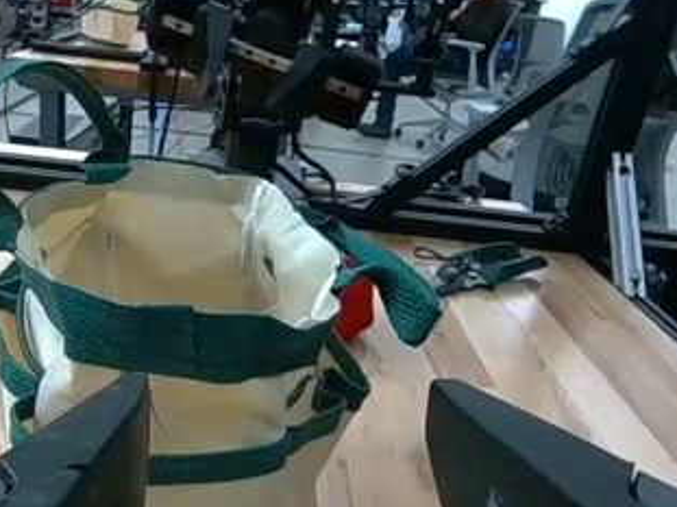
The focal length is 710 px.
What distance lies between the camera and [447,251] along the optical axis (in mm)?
772

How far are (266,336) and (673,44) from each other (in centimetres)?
75.4

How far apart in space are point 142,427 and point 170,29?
1.720 ft

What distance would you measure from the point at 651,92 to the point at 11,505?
2.623ft

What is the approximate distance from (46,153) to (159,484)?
2.418ft

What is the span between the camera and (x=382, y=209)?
31.55 inches

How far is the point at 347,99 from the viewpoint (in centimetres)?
58.9

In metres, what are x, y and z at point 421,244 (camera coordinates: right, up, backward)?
(0.084, 0.008, -0.774)

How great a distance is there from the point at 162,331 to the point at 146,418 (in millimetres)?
77

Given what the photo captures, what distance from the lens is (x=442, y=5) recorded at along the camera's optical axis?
3.717 m

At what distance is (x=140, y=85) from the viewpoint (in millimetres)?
1904

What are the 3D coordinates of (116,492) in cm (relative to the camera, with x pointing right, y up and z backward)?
(-2.6, -2.8, -7.9)

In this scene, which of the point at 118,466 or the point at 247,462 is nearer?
the point at 118,466

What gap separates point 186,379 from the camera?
0.180 m

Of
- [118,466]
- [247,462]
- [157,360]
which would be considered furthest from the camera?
[247,462]

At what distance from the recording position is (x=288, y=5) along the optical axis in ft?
1.863

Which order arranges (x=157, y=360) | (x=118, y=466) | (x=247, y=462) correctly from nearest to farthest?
(x=118, y=466), (x=157, y=360), (x=247, y=462)

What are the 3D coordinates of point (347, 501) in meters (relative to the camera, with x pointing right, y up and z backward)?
(0.004, -0.130, -0.367)

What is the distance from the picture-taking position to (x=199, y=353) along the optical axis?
6.91 inches

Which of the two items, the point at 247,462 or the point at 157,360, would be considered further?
the point at 247,462

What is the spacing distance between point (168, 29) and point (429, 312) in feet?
1.439

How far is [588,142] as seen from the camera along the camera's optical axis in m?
0.789
